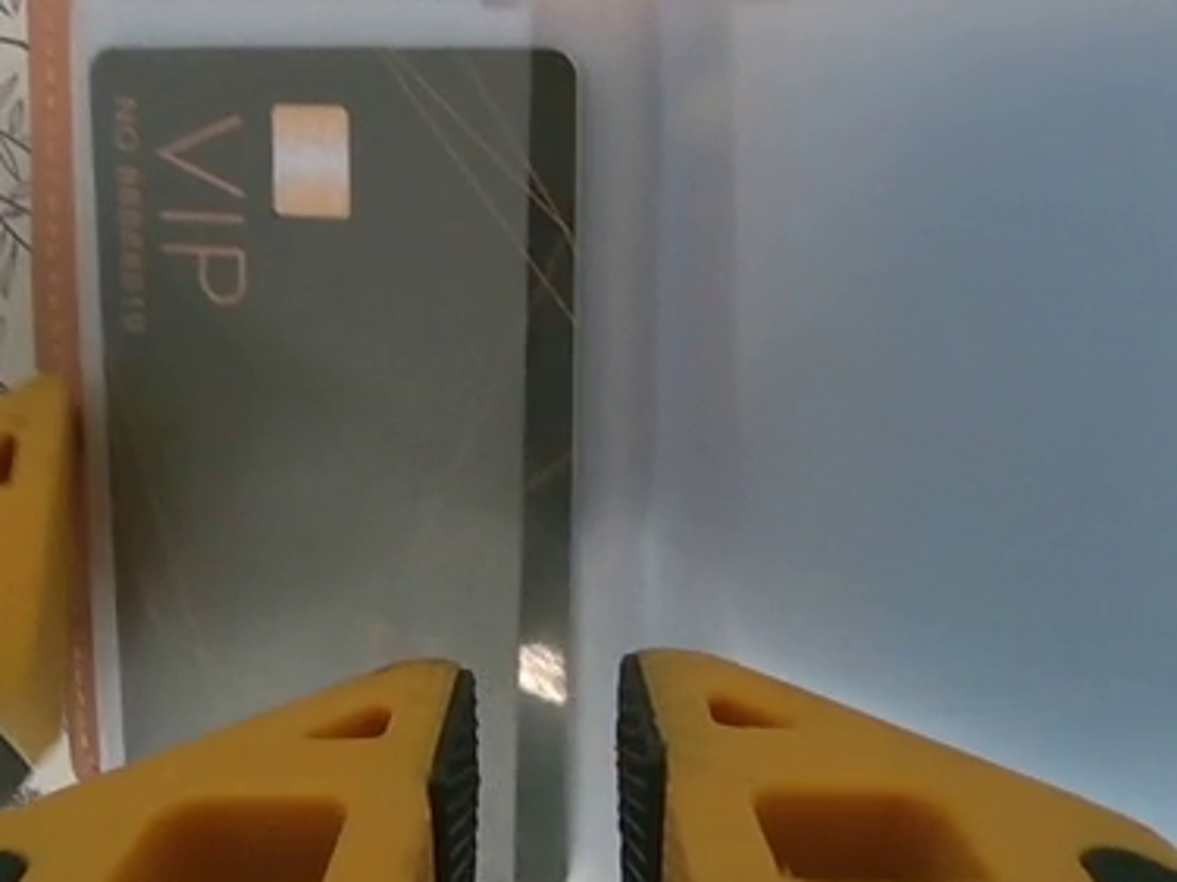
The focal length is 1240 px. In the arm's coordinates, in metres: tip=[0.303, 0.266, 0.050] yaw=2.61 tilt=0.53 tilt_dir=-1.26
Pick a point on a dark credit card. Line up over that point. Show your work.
Dark credit card: at (336, 426)
Where the gripper would land: (664, 587)
Error right in the picture ≈ -0.033 m
Error up in the picture ≈ 0.014 m
Picture right, in the arm's axes = (cos(yaw), sin(yaw)) = (cos(2.61), sin(2.61)) = (-0.862, 0.507)
Picture up, in the arm's axes = (-sin(yaw), cos(yaw)) = (-0.507, -0.862)
Move = error right × picture right + error up × picture up = -0.033 × (-0.862, 0.507) + 0.014 × (-0.507, -0.862) = (0.021, -0.029) m
Target = tip + move = (0.303, 0.266) + (0.021, -0.029) = (0.324, 0.237) m
Distance to move = √(0.021² + (-0.029)²) = 0.036 m
Lined up before the move (within 0.02 m)? 0.036 ≥ 0.02, so no
